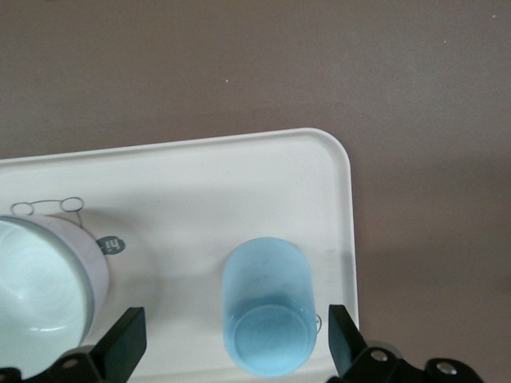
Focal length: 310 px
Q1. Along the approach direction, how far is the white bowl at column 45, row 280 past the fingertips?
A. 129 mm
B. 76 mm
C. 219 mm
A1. B.

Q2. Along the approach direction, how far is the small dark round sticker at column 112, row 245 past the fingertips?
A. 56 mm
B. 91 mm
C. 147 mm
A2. B.

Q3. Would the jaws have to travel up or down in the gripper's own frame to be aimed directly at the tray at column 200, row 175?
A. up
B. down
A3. A.

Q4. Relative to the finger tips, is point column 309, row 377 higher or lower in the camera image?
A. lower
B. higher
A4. A.

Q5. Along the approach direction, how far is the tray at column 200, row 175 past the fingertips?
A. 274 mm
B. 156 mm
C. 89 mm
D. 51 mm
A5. C.

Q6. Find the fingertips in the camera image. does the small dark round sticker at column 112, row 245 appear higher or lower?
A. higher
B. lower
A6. A.

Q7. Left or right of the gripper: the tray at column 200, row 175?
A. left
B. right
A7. A.

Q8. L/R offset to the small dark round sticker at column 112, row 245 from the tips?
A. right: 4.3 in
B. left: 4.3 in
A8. B.

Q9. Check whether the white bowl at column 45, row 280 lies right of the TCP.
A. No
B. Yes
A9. A.

